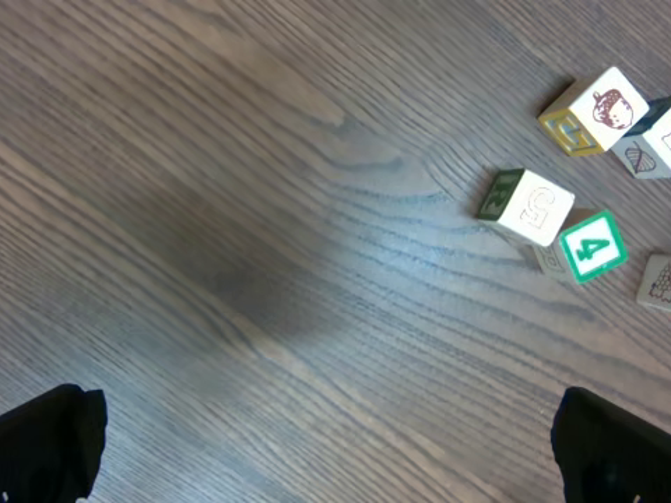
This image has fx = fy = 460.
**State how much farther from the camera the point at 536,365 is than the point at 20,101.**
About 4.7 cm.

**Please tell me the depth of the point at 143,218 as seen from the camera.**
About 24.0 cm.

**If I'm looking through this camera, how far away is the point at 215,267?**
About 24.7 cm.

